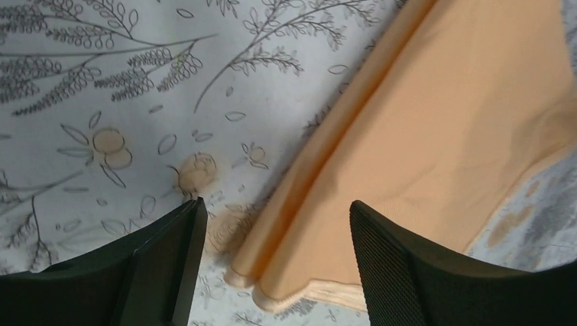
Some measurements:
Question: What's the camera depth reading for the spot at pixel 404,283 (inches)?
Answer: The spot at pixel 404,283 sits about 3.3 inches away.

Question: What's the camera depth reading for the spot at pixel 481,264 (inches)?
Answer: The spot at pixel 481,264 sits about 3.1 inches away.

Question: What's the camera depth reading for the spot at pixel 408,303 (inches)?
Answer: The spot at pixel 408,303 sits about 3.2 inches away.

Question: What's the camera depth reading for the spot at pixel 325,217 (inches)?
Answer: The spot at pixel 325,217 sits about 6.9 inches away.

